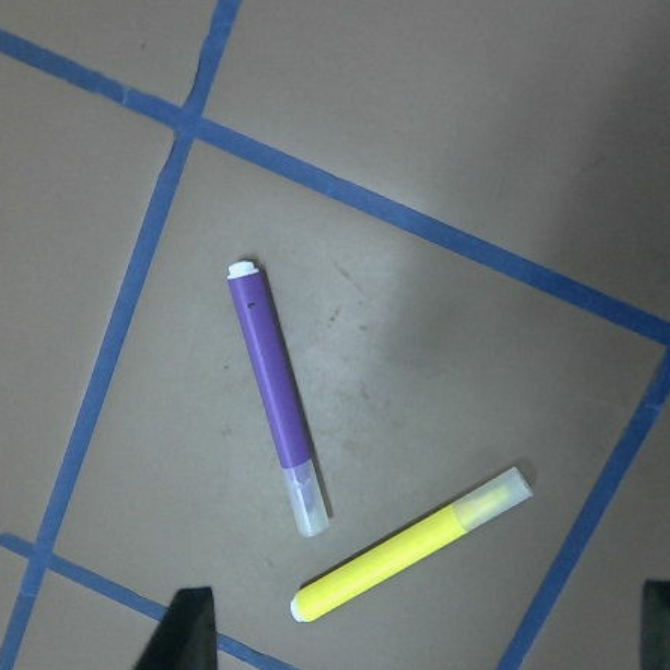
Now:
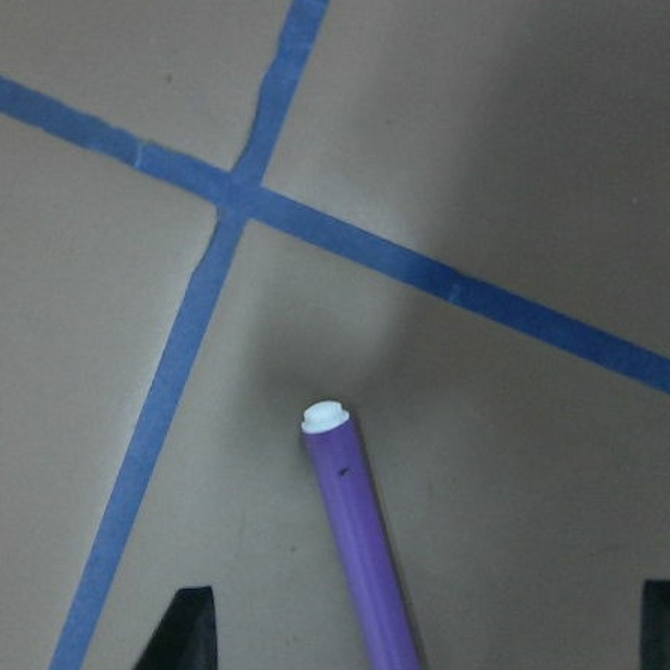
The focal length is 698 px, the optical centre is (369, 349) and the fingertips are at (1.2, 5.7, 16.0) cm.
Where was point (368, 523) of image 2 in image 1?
[269, 339]
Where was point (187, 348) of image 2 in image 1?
[156, 226]
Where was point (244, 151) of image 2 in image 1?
[190, 94]
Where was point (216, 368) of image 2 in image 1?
[174, 238]
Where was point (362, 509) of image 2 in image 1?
[265, 331]
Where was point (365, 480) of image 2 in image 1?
[269, 311]
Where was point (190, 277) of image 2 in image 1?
[157, 178]
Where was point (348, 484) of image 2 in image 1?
[255, 313]
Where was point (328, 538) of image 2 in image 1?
[250, 356]
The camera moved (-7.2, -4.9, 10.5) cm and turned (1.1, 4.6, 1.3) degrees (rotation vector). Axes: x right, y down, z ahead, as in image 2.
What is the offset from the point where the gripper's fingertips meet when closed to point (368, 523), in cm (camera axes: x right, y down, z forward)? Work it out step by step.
Same point in image 1: (269, 339)
Lens distortion: small
With the camera's turn undone = (269, 339) rotated by (-1.1, -4.6, -1.3) degrees = (211, 355)
Parallax in y = 355 - 523 = -168 px
Pixels from centre = 355 - 349 = 6 px
Depth = (focal length * move down - pixels from centre * move ahead) / parallax = (698 * (-4.9) - 6 * 10.5) / (-168) = (-3420.2 - 63) / (-168) = -3483.2 / (-168) = 20.7 cm
Right of the camera = (x - centre x) * depth / focal length = (368 - 369) * 20.7 / 698 = 0.0 cm
Down from the camera = (y - centre y) * depth / focal length = (523 - 349) * 20.7 / 698 = 5.2 cm
From the fingertips = (right, down, depth) - fingertips = (0.0, 5.2, 20.7) - (1.2, 5.7, 16.0) = (-1.2, -0.5, 4.7) cm
If I closed now, would that point be between the fingertips? no
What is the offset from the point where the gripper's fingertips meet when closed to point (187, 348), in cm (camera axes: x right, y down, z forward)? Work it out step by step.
Same point in image 1: (156, 226)
Lens distortion: small
With the camera's turn undone = (156, 226) rotated by (-1.1, -4.6, -1.3) degrees = (91, 242)
Parallax in y = 242 - 348 = -106 px
Pixels from centre = 242 - 349 = -107 px
Depth = (focal length * move down - pixels from centre * move ahead) / parallax = (698 * (-4.9) - (-107) * 10.5) / (-106) = (-3420.2 - (-1123.5)) / (-106) = -2296.7 / (-106) = 21.7 cm
Right of the camera = (x - centre x) * depth / focal length = (187 - 369) * 21.7 / 698 = -5.7 cm
Down from the camera = (y - centre y) * depth / focal length = (348 - 349) * 21.7 / 698 = 0.0 cm
From the fingertips = (right, down, depth) - fingertips = (-5.7, 0.0, 21.7) - (1.2, 5.7, 16.0) = (-6.9, -5.7, 5.7) cm
If I closed now, would that point be between the fingertips? no
